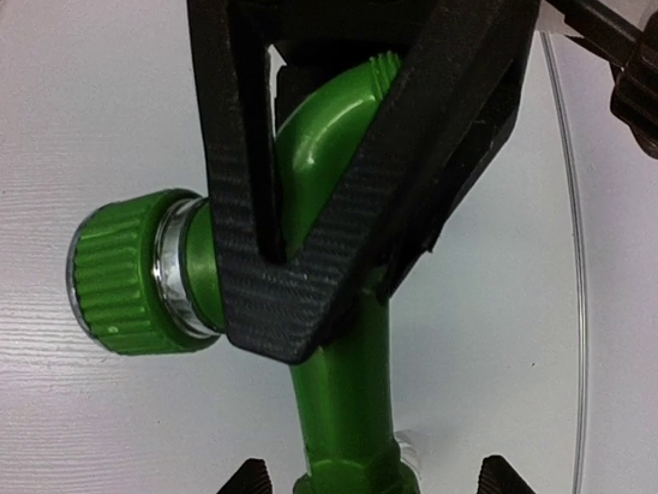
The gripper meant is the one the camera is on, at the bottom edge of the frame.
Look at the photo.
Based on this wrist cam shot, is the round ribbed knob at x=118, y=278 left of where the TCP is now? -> Yes
